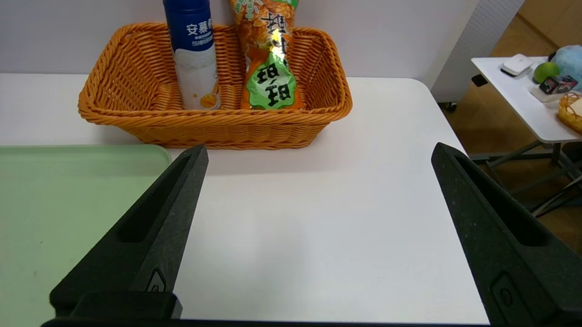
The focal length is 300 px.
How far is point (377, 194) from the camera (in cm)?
36.7
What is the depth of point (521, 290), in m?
0.072
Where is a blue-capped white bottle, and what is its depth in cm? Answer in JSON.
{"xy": [188, 18], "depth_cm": 29.8}
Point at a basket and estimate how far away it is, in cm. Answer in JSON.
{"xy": [130, 99], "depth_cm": 37.9}
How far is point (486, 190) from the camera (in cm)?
9.5
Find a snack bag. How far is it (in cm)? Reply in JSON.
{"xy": [263, 16], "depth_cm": 35.4}
